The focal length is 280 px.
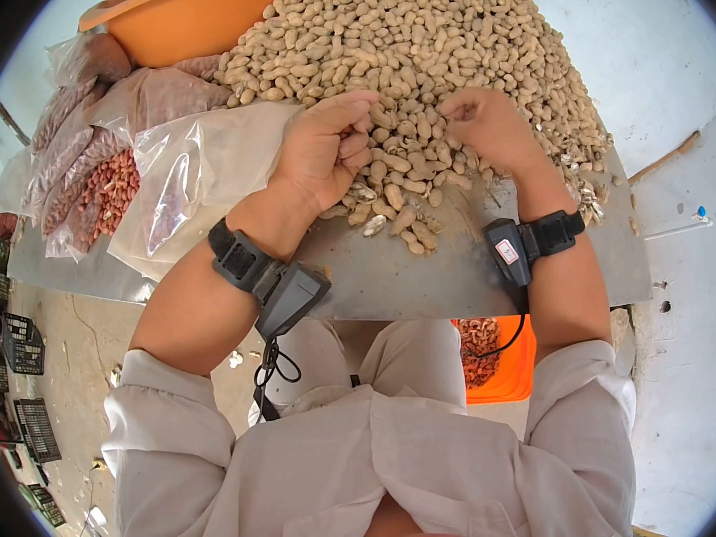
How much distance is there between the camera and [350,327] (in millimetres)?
1022

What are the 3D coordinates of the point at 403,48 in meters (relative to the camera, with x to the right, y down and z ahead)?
(0.059, -0.306, 0.286)

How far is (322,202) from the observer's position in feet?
0.739

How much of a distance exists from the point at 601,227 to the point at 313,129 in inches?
16.67

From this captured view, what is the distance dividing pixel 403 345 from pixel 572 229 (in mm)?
420

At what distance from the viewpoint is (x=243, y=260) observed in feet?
0.628

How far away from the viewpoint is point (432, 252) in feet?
0.889

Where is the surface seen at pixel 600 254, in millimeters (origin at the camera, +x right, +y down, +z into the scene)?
(354, -21, 283)

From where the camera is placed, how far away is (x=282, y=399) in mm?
443

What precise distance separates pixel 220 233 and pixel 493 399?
105.9 centimetres

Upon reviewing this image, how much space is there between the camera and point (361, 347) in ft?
3.147

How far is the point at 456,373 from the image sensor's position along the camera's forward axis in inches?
19.92

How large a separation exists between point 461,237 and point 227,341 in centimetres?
25.3

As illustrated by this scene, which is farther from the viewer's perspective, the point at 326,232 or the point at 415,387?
the point at 415,387

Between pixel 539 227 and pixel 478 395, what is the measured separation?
2.920 feet

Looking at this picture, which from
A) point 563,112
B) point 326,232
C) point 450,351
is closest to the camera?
point 326,232

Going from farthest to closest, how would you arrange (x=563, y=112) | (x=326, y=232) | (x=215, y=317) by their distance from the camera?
(x=563, y=112) → (x=326, y=232) → (x=215, y=317)

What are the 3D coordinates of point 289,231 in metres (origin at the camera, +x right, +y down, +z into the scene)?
(-0.056, -0.030, 0.218)

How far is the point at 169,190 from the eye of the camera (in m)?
0.224

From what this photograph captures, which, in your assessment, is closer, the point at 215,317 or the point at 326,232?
the point at 215,317

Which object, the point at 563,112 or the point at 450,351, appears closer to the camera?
the point at 563,112

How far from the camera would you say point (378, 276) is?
0.872 feet

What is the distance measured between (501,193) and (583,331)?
0.193 metres
